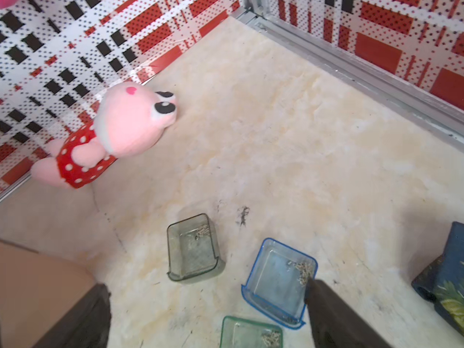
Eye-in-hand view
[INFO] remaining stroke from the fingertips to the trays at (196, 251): 14.7 cm.
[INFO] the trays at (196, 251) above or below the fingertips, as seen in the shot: Above.
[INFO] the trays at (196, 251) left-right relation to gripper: Left.
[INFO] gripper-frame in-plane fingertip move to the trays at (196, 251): Left by 1.2 cm; down by 12.1 cm.
